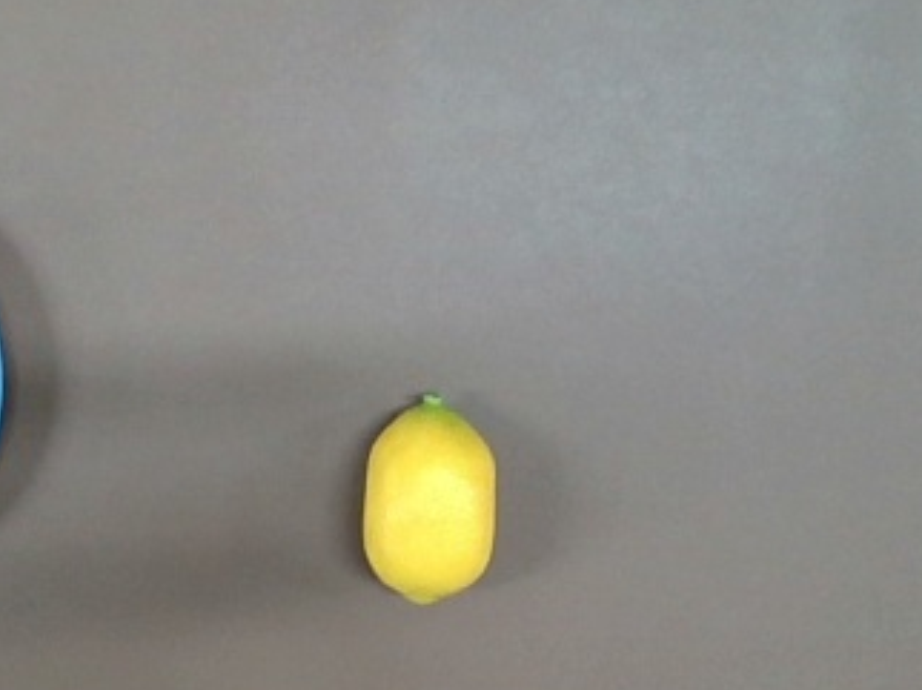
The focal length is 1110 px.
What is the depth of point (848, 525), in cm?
51.5
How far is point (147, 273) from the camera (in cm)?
52.2
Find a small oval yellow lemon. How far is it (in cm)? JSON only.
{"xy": [428, 505], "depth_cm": 47.1}
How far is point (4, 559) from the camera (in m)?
0.55
